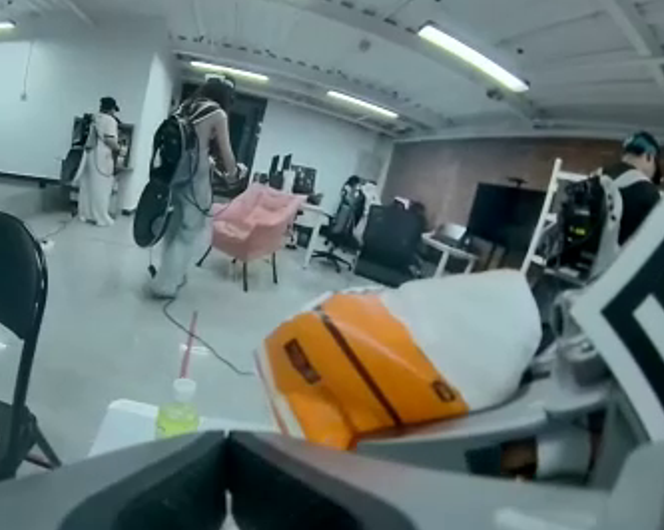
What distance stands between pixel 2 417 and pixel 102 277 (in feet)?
5.71

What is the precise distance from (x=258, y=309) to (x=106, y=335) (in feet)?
3.63

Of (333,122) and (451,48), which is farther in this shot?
(333,122)

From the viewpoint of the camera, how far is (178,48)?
12.003 ft

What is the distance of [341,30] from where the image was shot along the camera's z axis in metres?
3.20

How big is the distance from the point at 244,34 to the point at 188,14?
2.666ft

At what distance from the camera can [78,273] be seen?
63.07 inches

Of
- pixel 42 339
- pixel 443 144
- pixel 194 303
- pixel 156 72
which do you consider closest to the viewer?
pixel 42 339

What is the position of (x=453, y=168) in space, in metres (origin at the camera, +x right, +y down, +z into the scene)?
(2.108, -1.612, 5.217)

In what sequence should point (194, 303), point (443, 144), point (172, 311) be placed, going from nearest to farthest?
point (172, 311) < point (194, 303) < point (443, 144)

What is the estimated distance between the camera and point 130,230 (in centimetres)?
288.1

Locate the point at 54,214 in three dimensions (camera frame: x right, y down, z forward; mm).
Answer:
(-3252, -702, 2576)

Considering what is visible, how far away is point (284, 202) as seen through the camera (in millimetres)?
2779

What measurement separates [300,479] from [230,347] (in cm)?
162.3

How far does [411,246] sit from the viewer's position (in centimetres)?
284.8

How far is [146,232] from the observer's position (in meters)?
1.47

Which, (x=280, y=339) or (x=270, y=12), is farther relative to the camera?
(x=270, y=12)

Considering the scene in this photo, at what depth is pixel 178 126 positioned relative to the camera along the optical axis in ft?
4.81

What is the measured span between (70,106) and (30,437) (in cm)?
452.7

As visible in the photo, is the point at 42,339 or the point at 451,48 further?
the point at 451,48

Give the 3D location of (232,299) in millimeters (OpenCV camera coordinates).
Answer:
(-722, 259, 2126)

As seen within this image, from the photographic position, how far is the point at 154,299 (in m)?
1.70

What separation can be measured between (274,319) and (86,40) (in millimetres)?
4432
